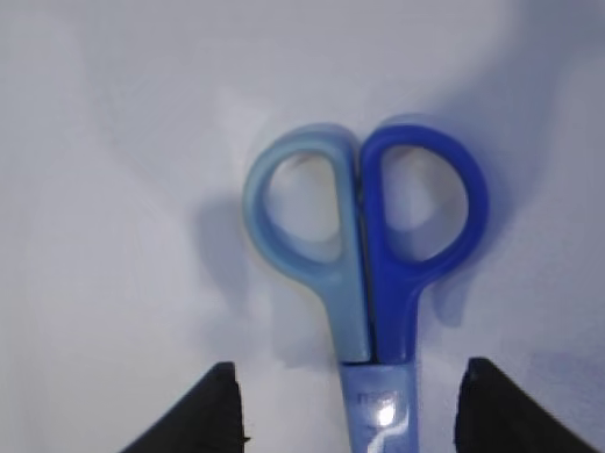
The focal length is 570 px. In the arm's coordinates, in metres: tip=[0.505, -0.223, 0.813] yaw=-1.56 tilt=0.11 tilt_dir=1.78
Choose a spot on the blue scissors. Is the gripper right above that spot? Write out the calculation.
Blue scissors: at (368, 289)
Going straight down, the gripper lands at: (351, 337)
Error right in the image: about 0.004 m
Error up in the image: about 0.012 m
Image right, in the arm's axes = (cos(yaw), sin(yaw)) = (cos(-1.56), sin(-1.56)) = (0.011, -1.000)
Image up, in the arm's axes = (-sin(yaw), cos(yaw)) = (1.000, 0.011)
Move = error right * image right + error up * image up = 0.004 * (0.011, -1.000) + 0.012 * (1.000, 0.011) = (0.012, -0.004) m
New position = tip + move = (0.505, -0.223) + (0.012, -0.004) = (0.517, -0.227) m
Distance to move = sqrt(0.012^2 + (-0.004)^2) = 0.013 m
Lined up (within 0.02 m)? 0.013 < 0.02, so yes
